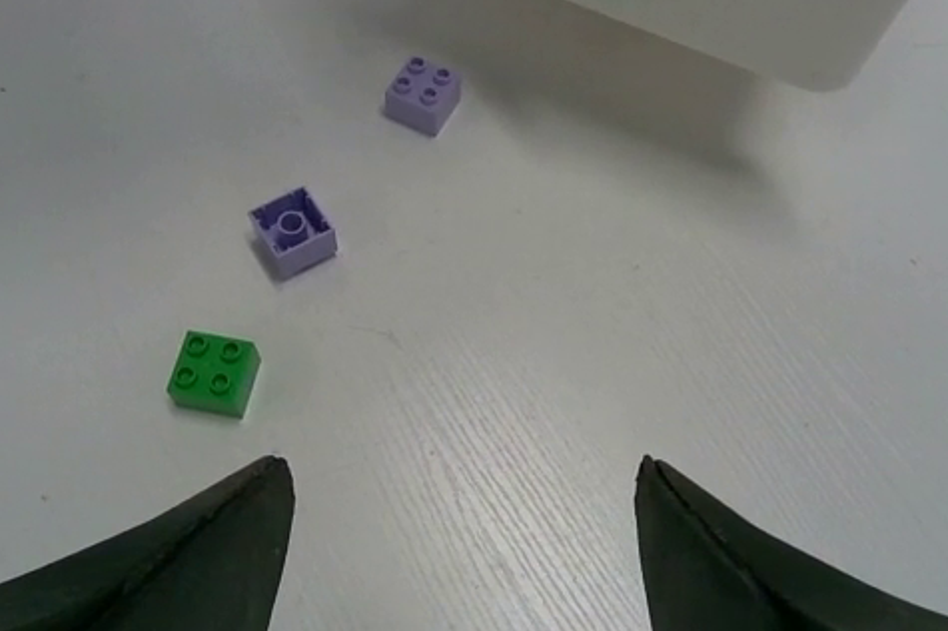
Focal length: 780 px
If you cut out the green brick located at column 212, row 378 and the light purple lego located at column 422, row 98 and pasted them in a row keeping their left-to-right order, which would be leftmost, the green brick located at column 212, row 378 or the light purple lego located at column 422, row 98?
the green brick
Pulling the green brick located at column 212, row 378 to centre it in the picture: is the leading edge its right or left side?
right
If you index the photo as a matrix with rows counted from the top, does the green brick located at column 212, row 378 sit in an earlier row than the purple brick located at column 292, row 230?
no
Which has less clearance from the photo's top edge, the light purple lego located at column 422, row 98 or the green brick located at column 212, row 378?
the light purple lego
